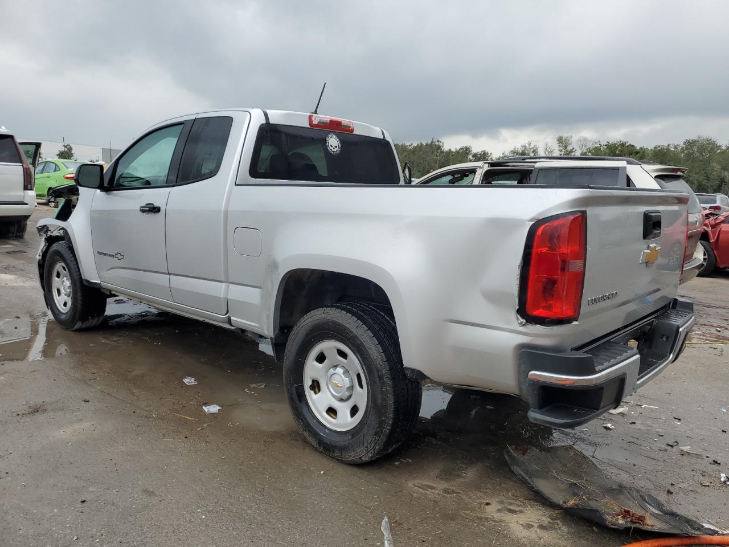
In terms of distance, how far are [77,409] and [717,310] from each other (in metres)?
7.87

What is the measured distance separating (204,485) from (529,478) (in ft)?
5.52

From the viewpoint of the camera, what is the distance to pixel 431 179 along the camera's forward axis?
8836 millimetres

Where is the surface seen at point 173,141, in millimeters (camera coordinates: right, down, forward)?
(-1475, -1025, 4375)

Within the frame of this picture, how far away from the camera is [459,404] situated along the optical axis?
4.13m

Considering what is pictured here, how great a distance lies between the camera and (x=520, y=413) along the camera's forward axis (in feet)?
13.2

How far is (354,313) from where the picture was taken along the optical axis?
2.98 metres

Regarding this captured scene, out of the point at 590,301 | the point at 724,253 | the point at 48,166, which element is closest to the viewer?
the point at 590,301

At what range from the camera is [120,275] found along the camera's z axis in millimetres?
4734

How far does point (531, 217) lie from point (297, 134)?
7.45 feet

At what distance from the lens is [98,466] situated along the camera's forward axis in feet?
9.89

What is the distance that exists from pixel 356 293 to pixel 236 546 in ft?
4.81

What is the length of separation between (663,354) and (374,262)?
180 cm

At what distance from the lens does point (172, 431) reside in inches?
137

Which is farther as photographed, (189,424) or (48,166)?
(48,166)

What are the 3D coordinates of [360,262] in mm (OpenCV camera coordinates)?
(-19, -53, 2857)

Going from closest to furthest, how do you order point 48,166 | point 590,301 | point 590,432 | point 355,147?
point 590,301 → point 590,432 → point 355,147 → point 48,166

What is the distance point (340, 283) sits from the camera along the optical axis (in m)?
3.31

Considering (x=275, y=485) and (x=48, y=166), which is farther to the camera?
(x=48, y=166)

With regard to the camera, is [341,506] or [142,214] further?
[142,214]

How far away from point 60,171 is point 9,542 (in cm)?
1694

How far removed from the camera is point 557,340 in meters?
2.39

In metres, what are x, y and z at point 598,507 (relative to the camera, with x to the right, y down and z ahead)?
(1.11, 1.11, 2.69)
